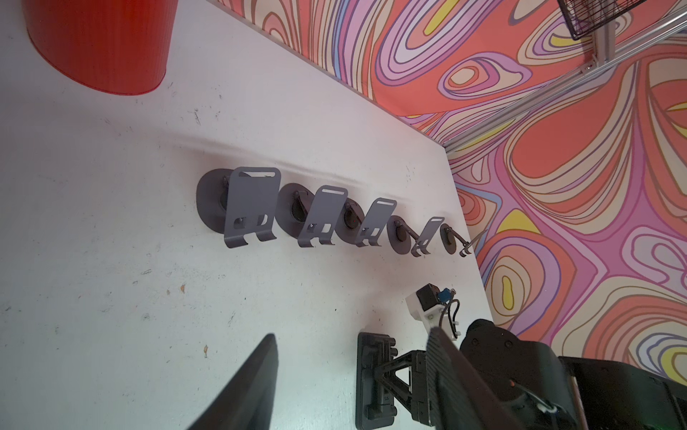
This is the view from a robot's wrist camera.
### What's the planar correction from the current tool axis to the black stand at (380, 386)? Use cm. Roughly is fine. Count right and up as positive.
[5, -28]

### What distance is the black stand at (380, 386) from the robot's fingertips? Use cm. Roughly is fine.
32

